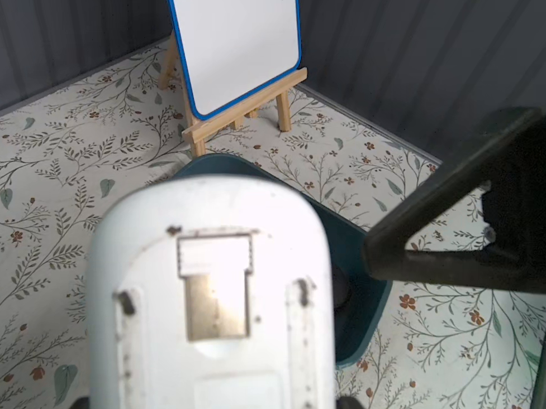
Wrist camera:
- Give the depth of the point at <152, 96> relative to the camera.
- Estimated at 591 mm.
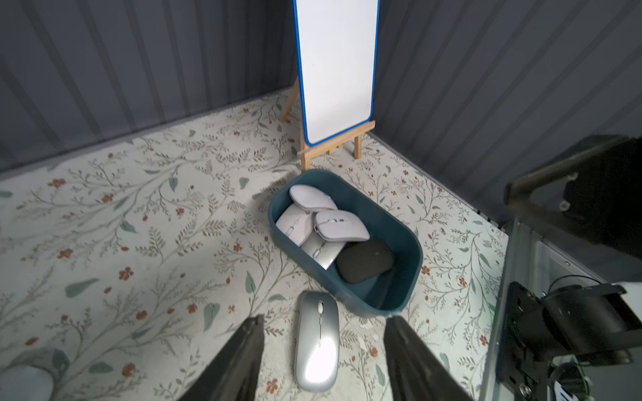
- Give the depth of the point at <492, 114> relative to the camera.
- Estimated at 513 mm.
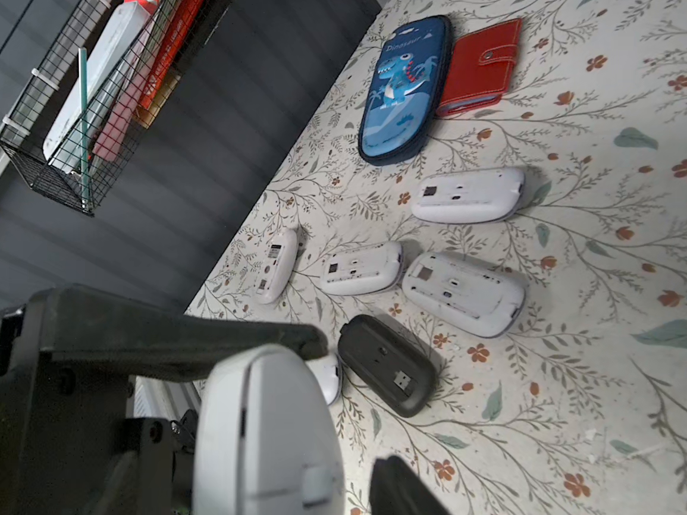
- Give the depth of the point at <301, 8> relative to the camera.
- Estimated at 690 mm.
